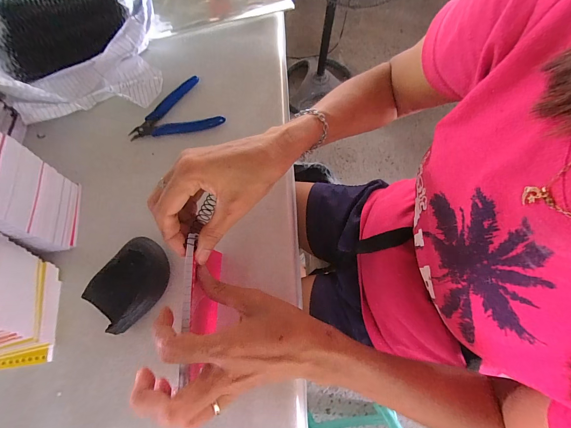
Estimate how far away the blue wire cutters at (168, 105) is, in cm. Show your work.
Edges: (129, 134), (225, 118)
True size ≈ 13.4 cm
Apparent size = √((225 - 129)² + (134 - 118)²) = 97 px
Focal length ≈ 280 px
Distance = focal length · true size / apparent size = 280 · 13.4 / 97 = 38.7 cm
